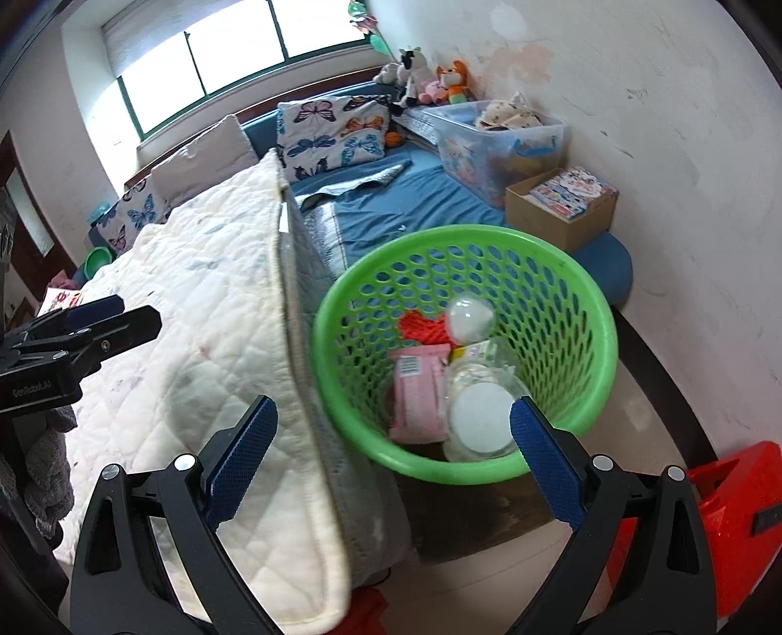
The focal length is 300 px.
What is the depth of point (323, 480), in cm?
15.3
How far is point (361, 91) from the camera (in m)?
1.319
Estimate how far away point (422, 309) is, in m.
0.393
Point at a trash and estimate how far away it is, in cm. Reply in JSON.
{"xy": [472, 320], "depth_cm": 35.9}
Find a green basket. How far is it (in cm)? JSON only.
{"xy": [604, 313], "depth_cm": 22.0}
